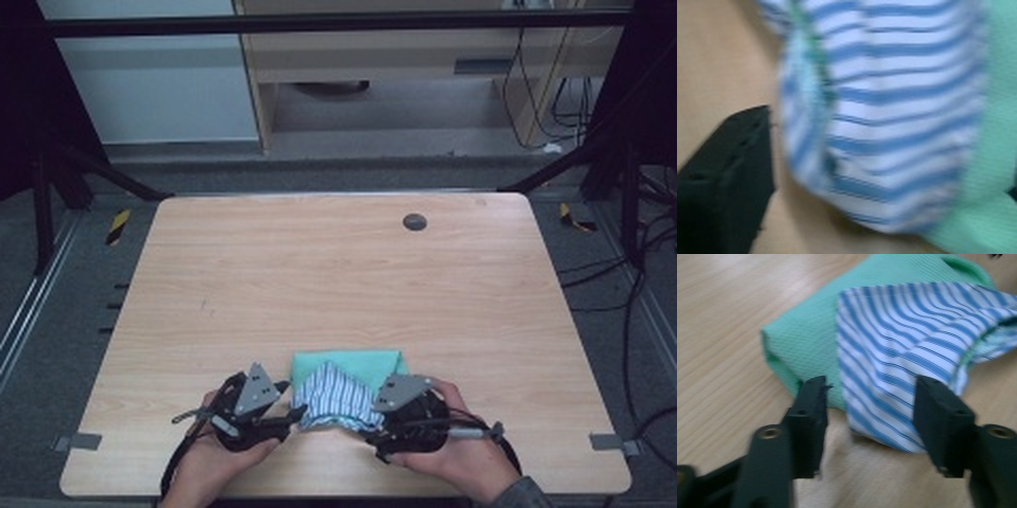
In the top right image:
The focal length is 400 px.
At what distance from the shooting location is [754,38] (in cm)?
15.9

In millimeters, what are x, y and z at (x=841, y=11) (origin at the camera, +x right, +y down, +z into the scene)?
(-2, -40, 135)

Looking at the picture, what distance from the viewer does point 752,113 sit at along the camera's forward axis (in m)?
0.091

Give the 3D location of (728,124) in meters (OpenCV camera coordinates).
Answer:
(-0.026, -0.001, 0.087)

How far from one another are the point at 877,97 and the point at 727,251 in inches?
2.90

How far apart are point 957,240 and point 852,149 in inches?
1.91

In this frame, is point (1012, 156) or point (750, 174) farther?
point (1012, 156)

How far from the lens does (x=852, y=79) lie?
0.128 metres

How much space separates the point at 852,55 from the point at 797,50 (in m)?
0.019

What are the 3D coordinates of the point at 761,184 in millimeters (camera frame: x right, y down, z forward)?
(-18, 12, 86)

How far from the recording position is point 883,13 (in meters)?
0.142

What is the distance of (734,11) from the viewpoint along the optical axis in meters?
0.163

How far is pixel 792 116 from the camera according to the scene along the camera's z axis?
0.407ft

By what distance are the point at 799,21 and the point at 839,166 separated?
0.055m

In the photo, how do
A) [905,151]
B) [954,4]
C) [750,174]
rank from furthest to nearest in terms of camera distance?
[954,4], [905,151], [750,174]

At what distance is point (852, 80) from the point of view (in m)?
0.128

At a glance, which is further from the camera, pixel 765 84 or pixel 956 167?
pixel 765 84

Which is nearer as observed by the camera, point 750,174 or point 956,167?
point 750,174

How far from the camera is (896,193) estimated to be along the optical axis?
0.123 m

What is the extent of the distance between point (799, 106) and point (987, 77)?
72mm

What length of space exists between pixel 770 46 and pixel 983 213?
0.102 metres

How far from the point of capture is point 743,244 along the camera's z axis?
3.01 inches

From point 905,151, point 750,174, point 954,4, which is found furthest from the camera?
point 954,4
